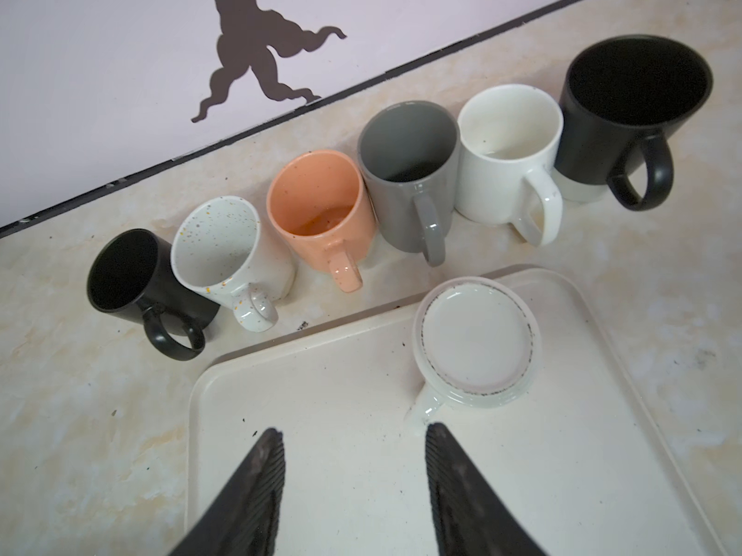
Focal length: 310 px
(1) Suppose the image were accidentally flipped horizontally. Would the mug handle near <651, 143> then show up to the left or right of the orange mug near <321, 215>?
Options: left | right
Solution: left
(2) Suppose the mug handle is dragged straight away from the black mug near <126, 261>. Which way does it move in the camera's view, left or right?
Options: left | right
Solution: right
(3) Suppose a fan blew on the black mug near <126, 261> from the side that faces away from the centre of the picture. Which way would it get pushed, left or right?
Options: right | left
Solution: right
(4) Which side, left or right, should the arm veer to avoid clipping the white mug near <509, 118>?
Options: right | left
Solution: left
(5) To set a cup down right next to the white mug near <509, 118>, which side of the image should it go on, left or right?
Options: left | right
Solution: right
